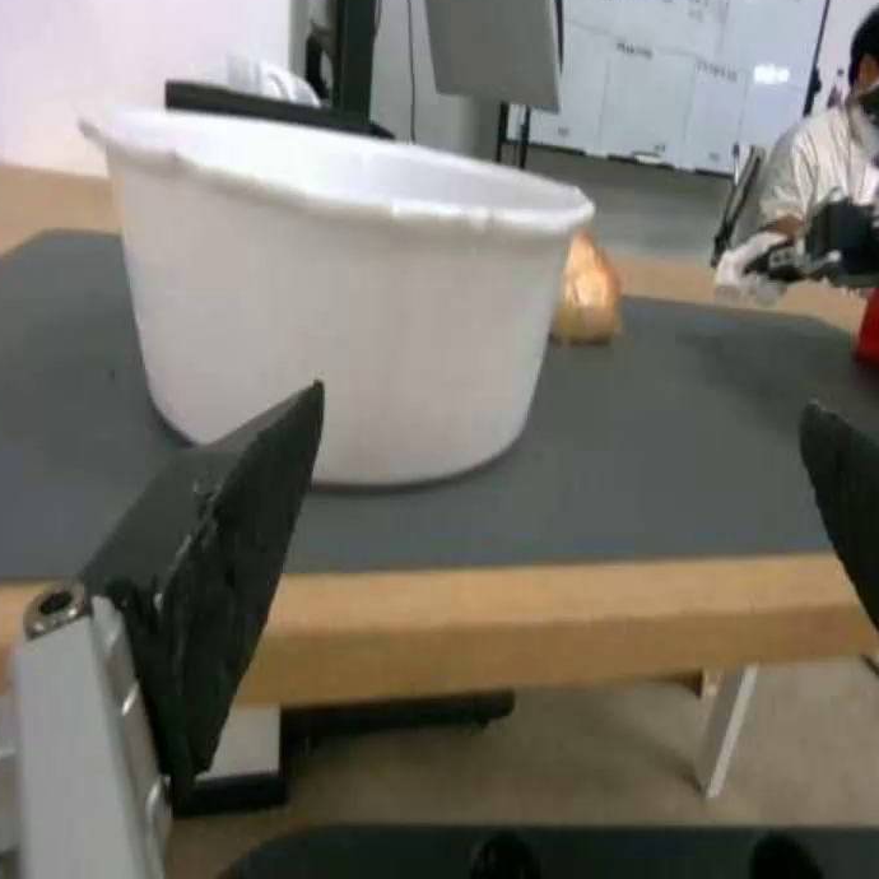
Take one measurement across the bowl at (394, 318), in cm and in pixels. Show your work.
Actual size ~ 18.0 cm
Edges: (128, 271), (545, 346)
Size in the image = sqrt((545 - 128)**2 + (346 - 271)**2) = 424 px
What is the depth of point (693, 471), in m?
0.343
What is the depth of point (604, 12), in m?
2.756
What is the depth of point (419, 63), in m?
2.710
